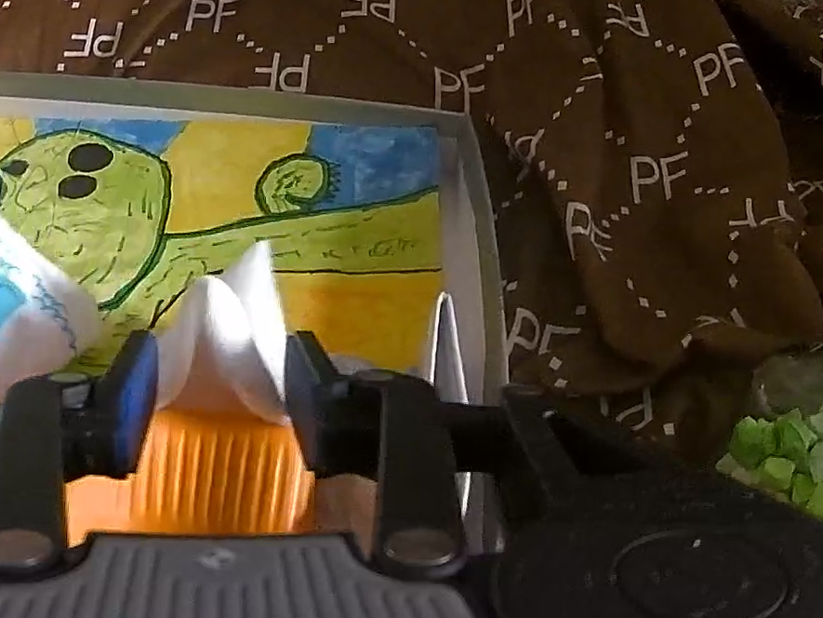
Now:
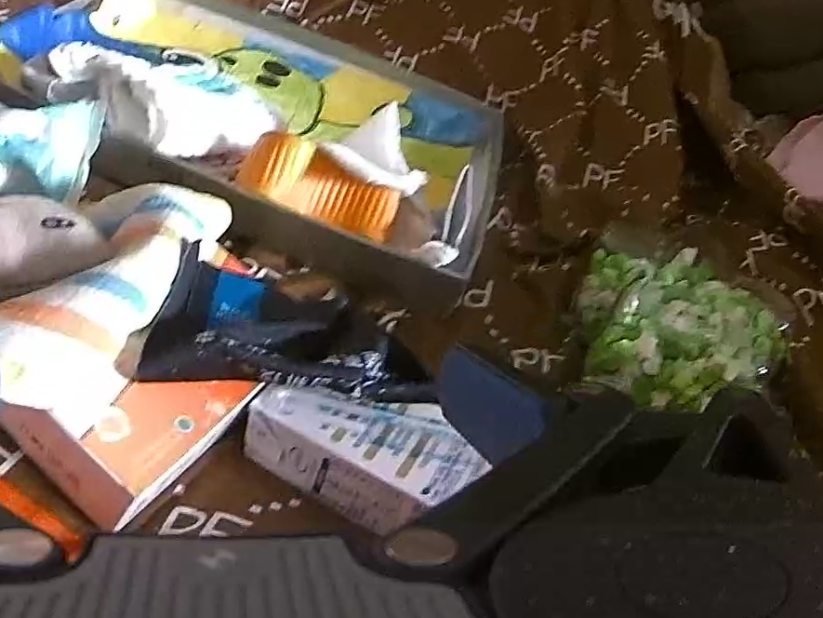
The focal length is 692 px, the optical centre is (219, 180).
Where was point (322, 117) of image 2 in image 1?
[171, 229]
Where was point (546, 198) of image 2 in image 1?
[593, 273]
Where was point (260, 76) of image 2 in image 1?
[65, 182]
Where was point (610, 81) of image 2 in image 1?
[615, 5]
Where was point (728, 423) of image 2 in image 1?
on the gripper
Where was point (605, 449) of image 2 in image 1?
on the gripper
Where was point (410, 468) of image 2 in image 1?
out of view
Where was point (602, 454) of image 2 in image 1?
on the gripper
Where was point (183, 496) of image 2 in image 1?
out of view
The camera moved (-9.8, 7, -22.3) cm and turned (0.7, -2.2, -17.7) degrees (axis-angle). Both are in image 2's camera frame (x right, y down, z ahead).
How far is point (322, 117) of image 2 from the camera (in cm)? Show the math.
Same point in image 1: (171, 229)
Lens distortion: small
Without the rotation = (171, 229) rotated by (-0.7, 2.2, 17.7) degrees = (183, 224)
Shift in x = 183 - 322 = -139 px
Pixels from centre = 183 - 219 = -36 px
Depth = (focal length · move right - pixels from centre · move ahead) / shift = (692 · (-9.8) - (-36) · (-22.3)) / (-139) = (-6781.6 - 802.8) / (-139) = -7584.4 / (-139) = 54.6 cm
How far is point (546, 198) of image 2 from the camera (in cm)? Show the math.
Same point in image 1: (593, 273)
Lens distortion: too large to triangulate
Depth ≈ 46.0 cm
